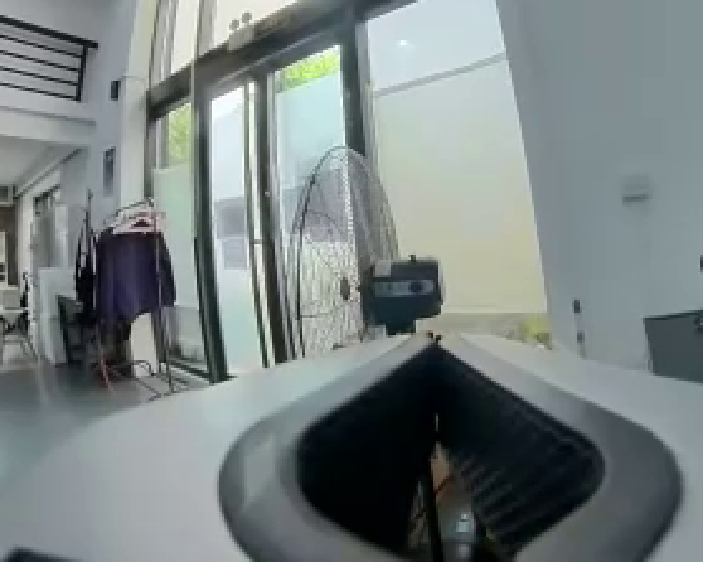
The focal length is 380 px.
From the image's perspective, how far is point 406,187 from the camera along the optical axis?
1.916 meters

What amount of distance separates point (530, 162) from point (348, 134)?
3.669ft

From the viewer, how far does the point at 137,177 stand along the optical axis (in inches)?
135.71

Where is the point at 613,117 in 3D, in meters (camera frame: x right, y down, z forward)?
(0.904, -0.518, 1.026)

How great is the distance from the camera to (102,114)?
355.7cm

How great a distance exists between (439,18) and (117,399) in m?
3.560

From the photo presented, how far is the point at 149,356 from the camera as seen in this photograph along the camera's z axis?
3.593 m

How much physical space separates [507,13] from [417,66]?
2.242 ft

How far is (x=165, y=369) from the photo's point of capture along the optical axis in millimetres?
3617

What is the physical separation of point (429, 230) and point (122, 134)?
3116 mm

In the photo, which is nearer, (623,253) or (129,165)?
(623,253)

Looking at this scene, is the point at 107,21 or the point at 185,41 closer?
the point at 185,41

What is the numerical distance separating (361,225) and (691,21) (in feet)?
5.909

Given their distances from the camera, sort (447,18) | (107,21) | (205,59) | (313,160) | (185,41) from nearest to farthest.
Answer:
(447,18) → (313,160) → (205,59) → (185,41) → (107,21)

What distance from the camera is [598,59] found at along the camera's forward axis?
99.7 cm

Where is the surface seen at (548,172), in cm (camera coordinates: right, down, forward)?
(70.3, -36.0, 120.7)

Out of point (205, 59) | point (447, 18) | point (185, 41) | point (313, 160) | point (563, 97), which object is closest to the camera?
point (563, 97)

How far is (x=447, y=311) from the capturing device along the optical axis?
1.909m

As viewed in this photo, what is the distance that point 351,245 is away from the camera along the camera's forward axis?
2.170 metres

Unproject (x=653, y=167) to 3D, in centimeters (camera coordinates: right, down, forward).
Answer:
(101.1, -31.8, 99.1)

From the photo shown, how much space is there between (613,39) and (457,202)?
1022 mm

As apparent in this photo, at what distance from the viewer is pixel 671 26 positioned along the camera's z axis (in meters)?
0.807

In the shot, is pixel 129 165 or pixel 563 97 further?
pixel 129 165
